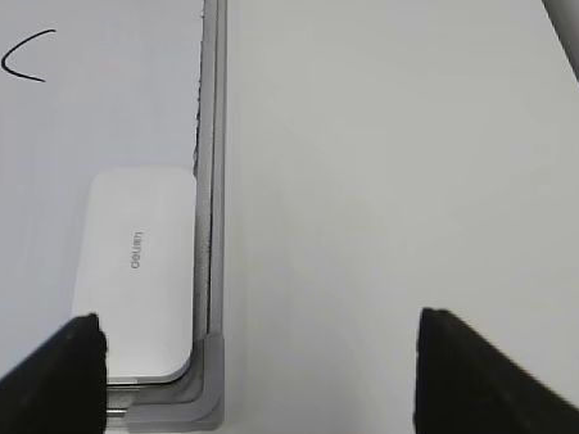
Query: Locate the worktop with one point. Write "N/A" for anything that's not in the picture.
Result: (392, 170)
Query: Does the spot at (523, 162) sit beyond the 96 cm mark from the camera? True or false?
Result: false
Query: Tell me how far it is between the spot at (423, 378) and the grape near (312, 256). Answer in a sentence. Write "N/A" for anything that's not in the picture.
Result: N/A
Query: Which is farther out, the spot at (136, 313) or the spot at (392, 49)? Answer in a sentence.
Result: My answer is the spot at (392, 49).
